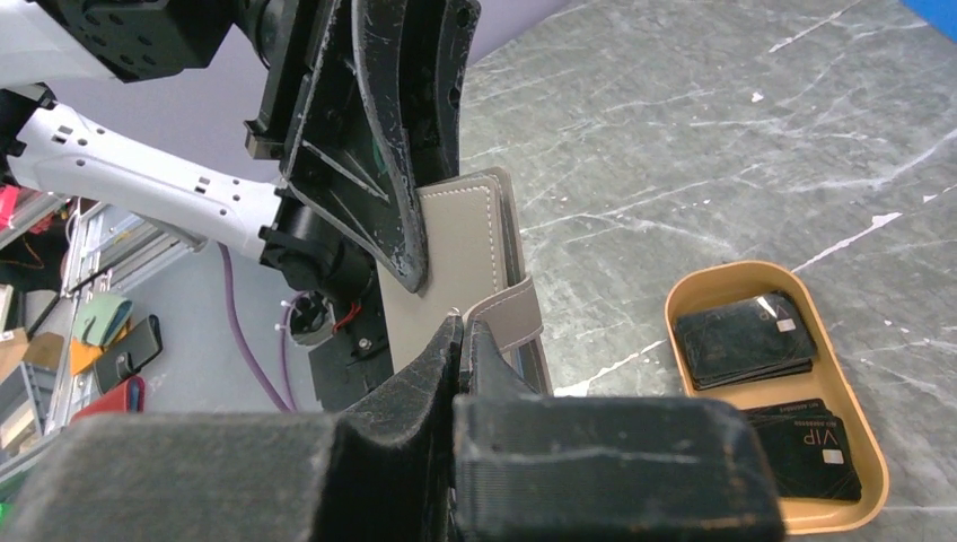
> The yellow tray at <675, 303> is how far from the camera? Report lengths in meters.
0.402
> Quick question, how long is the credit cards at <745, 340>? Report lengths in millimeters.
87
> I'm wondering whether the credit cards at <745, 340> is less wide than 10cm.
Yes.
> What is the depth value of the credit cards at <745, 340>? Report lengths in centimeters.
37.5
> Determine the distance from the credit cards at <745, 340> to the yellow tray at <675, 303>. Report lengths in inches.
2.3
